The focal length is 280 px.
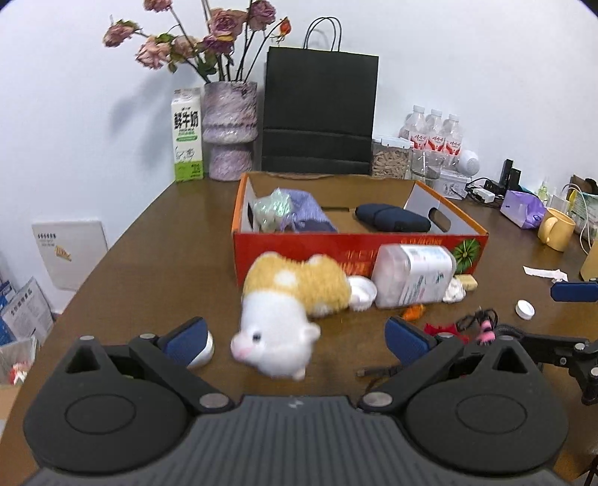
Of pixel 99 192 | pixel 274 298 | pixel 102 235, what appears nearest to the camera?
pixel 274 298

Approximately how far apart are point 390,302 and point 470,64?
0.812 metres

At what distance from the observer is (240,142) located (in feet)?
1.980

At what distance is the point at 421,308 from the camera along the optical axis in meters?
0.278

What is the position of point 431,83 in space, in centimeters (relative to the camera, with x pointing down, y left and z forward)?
(-47.9, -38.7, 62.8)

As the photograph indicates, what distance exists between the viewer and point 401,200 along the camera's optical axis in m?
0.525

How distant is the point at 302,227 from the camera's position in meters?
0.372

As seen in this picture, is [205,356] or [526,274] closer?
[205,356]

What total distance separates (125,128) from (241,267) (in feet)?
2.255

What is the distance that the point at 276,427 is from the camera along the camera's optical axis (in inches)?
1.97

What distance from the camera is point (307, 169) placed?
0.645m

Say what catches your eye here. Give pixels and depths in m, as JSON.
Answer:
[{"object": "bench", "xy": [157, 243], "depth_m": 0.391}, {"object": "red box", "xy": [358, 246], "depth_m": 0.294}, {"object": "fluffy toy hamster", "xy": [287, 310], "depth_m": 0.219}]

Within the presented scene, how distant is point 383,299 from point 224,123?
50.8 centimetres

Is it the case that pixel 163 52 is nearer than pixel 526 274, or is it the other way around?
pixel 526 274

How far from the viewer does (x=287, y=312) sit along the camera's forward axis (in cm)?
21.7

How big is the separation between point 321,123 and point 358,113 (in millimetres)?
91

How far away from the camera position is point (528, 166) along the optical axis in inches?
29.46

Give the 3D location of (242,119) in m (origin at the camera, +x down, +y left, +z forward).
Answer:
(-0.295, 0.122, 0.576)
